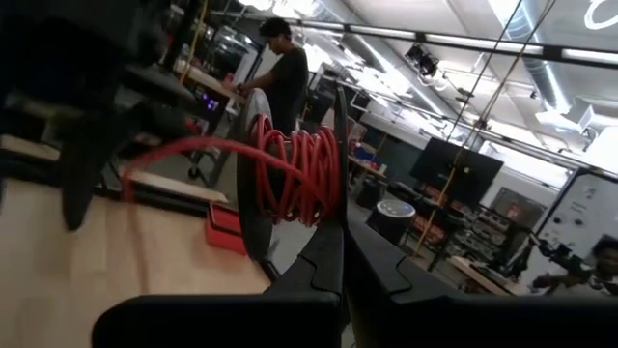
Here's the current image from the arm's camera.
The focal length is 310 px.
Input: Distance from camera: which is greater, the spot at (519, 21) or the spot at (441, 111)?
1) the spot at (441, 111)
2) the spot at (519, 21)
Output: 1) the spot at (441, 111)
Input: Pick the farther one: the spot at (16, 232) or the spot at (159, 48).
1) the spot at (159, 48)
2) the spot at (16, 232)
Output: 2) the spot at (16, 232)
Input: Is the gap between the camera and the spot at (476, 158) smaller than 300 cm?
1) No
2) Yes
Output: 2) Yes
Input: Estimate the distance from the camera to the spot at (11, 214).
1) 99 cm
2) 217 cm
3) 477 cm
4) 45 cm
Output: 4) 45 cm
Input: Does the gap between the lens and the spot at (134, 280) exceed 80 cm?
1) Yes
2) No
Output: 2) No
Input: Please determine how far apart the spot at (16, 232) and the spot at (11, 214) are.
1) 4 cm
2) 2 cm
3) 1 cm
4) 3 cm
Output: 1) 4 cm
